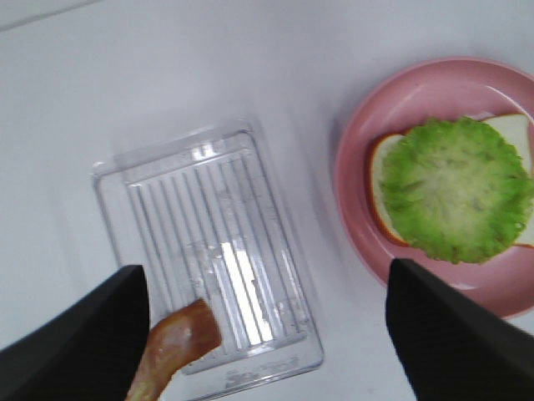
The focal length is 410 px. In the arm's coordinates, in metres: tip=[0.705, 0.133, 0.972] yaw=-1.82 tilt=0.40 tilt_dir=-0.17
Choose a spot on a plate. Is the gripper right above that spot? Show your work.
Plate: pixel (444, 88)
Spot straight below the gripper: (268, 228)
Gap right in the picture ≈ 0.148 m
Gap up in the picture ≈ 0.124 m
Picture right, in the arm's axes = (cos(yaw), sin(yaw)) = (cos(-1.82), sin(-1.82)) = (-0.247, -0.969)
Picture up, in the arm's axes = (-sin(yaw), cos(yaw)) = (0.969, -0.247)
Move = gap right × picture right + gap up × picture up = 0.148 × (-0.247, -0.969) + 0.124 × (0.969, -0.247) = (0.084, -0.174) m
New position = tip + move = (0.705, 0.133) + (0.084, -0.174) = (0.789, -0.041) m
Length of the move = √(0.084² + (-0.174)²) = 0.193 m
Lined up (within 0.02 m)? 0.193 ≥ 0.02, so no
